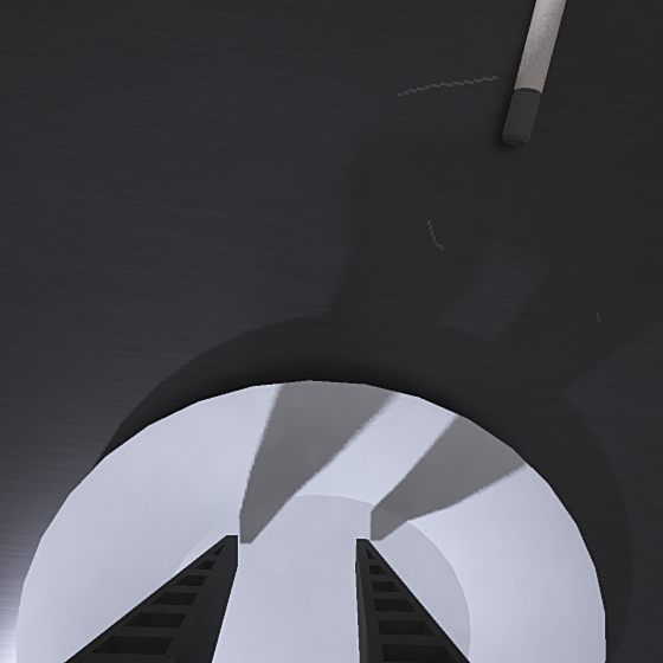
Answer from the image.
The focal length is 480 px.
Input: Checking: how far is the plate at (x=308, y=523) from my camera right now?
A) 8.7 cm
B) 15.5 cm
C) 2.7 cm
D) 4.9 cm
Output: B) 15.5 cm
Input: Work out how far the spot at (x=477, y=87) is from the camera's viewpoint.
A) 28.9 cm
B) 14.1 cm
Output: B) 14.1 cm
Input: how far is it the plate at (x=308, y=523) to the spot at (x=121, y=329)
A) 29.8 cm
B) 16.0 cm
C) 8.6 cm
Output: C) 8.6 cm
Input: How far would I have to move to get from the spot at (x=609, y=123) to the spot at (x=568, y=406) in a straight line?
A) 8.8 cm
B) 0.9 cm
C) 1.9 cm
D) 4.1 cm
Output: A) 8.8 cm
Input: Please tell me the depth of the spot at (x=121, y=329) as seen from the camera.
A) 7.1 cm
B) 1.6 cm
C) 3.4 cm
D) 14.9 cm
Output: D) 14.9 cm
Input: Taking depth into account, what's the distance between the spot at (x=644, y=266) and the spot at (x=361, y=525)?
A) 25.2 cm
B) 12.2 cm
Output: B) 12.2 cm
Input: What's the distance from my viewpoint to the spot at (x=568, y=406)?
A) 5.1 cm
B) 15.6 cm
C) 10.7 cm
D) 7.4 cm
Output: B) 15.6 cm
